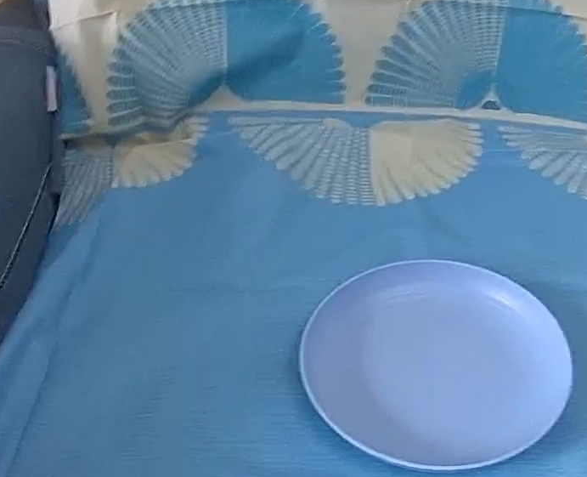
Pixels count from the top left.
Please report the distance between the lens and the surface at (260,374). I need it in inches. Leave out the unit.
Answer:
17.9
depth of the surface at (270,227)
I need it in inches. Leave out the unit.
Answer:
22.6
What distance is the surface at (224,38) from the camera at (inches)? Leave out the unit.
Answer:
25.6
